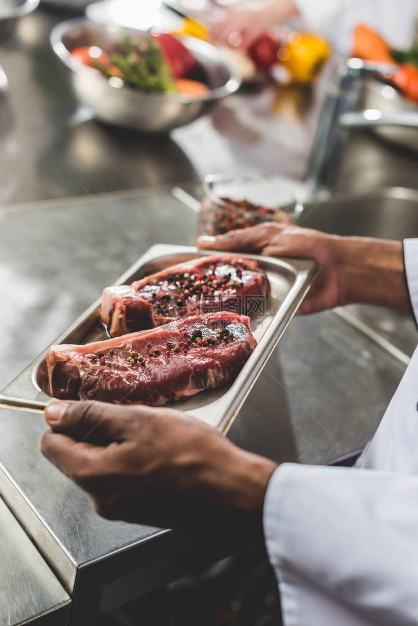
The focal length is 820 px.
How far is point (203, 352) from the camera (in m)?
0.75
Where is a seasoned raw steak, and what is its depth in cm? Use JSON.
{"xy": [154, 361], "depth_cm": 74.3}
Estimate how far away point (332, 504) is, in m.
0.74
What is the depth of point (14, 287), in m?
0.83
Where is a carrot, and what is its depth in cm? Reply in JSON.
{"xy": [370, 45], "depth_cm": 154.7}
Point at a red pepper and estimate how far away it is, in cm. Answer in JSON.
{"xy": [176, 55], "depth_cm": 136.6}
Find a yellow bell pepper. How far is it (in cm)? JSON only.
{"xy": [303, 55], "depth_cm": 157.7}
